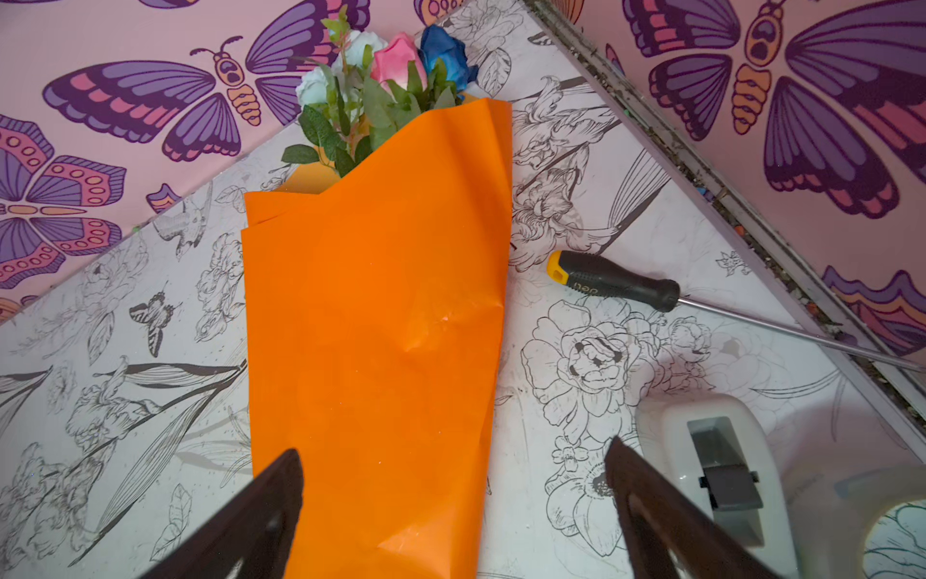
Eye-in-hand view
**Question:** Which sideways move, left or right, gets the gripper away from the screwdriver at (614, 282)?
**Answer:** left

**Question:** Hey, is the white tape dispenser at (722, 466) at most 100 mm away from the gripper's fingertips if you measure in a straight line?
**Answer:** no

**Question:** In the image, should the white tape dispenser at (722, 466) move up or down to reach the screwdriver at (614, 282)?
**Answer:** up

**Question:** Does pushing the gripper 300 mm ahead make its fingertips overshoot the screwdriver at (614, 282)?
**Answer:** yes

